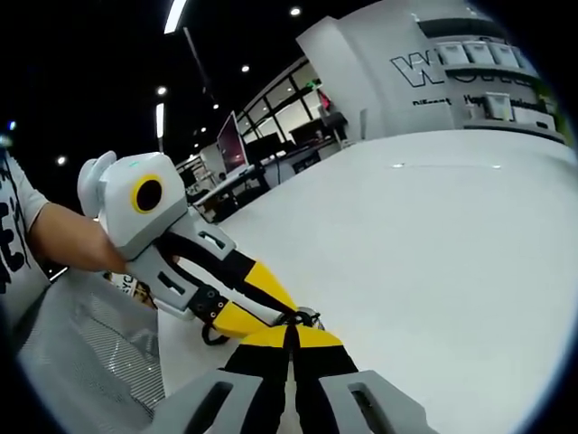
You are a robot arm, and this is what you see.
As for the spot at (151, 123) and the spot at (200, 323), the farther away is the spot at (151, 123).
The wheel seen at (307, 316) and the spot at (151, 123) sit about 372.9cm from each other.
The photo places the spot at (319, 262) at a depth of 21.7cm.
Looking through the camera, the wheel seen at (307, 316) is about 13.2cm away.
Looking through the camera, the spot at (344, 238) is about 23.8cm away.
